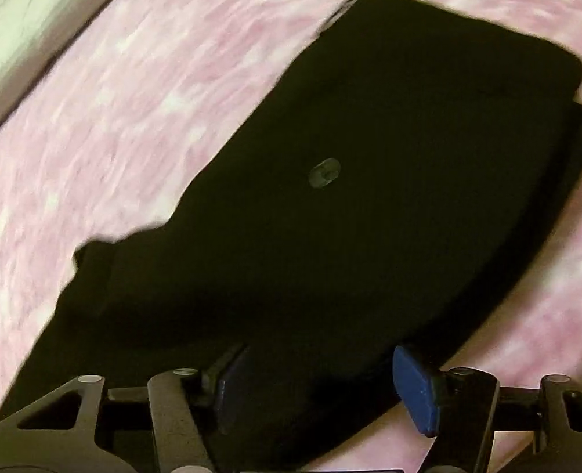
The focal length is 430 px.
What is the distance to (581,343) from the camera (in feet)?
0.603

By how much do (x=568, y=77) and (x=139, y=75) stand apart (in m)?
0.494

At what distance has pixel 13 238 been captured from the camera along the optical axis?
55.1 centimetres

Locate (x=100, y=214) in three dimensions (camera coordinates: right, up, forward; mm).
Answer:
(-209, 24, 440)

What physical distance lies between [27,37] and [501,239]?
0.925m

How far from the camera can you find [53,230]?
493 millimetres

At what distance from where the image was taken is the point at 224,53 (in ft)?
1.444

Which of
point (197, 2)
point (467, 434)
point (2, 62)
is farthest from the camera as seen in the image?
point (2, 62)

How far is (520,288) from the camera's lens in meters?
0.209

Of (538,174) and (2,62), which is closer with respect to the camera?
(538,174)

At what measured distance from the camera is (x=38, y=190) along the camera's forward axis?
1.812 feet

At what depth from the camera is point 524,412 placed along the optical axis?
79mm

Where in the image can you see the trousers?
[377,206]

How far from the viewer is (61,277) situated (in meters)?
0.445

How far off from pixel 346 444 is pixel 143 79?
19.06 inches

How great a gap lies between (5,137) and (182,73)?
51.7cm

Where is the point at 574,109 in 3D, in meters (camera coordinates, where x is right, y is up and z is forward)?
(0.169, 0.077, 0.212)

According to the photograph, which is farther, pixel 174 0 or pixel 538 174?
pixel 174 0
